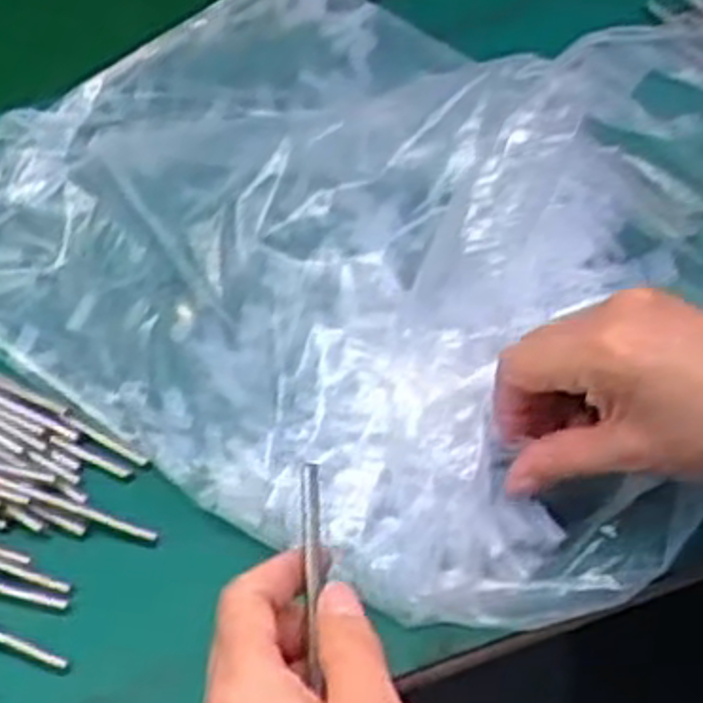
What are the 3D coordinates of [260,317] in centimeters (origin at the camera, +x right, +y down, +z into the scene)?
(-4.5, -1.7, 62.8)

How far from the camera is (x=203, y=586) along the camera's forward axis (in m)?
0.549

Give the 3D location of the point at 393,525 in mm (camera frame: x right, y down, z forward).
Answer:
(17, 73, 538)

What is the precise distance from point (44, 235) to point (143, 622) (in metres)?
0.225

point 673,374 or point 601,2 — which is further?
point 601,2

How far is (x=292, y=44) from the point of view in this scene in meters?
0.747

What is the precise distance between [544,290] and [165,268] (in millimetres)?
183

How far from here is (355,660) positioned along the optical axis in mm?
407

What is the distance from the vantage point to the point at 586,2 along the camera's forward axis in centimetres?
78.9

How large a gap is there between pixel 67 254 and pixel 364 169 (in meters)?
0.158

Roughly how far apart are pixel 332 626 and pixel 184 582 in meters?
0.147

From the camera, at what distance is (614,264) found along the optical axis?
0.651 meters

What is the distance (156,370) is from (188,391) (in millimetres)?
20

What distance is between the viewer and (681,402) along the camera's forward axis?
1.606ft

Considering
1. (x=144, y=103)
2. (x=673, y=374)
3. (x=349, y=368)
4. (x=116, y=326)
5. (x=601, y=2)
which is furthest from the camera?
(x=601, y=2)

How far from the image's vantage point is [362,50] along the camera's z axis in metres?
0.734

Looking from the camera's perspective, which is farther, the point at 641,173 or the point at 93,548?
the point at 641,173

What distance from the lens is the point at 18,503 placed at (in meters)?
0.563

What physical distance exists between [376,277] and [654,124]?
0.142m

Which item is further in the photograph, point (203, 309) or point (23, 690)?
point (203, 309)

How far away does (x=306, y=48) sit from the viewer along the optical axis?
0.742 metres

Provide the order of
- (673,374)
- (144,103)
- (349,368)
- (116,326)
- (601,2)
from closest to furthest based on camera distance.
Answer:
(673,374), (349,368), (116,326), (144,103), (601,2)

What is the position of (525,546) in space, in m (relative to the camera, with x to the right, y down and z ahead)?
(0.074, 0.083, 0.549)
